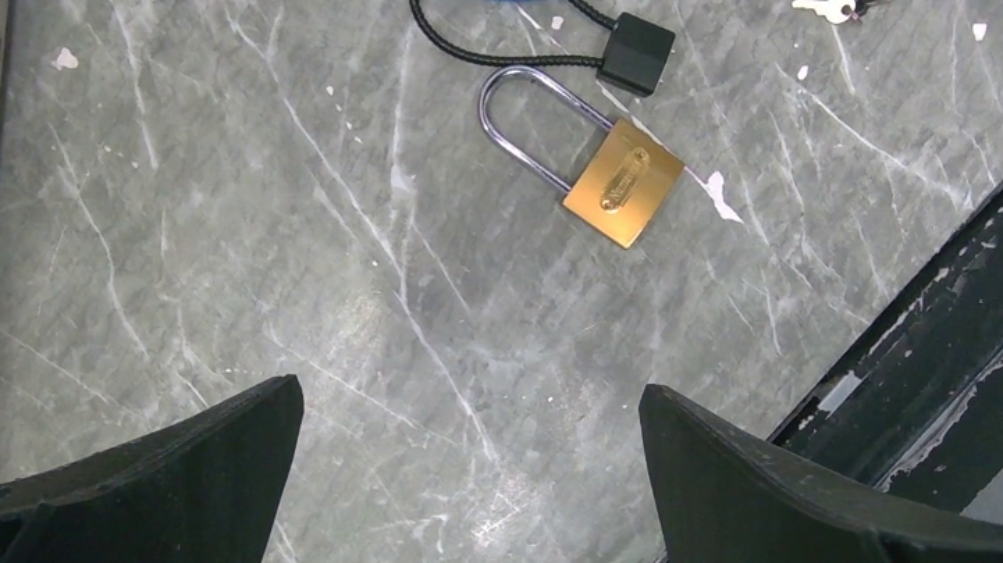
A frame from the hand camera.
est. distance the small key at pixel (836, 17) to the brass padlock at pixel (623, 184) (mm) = 158
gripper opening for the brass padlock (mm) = 46
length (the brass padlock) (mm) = 115
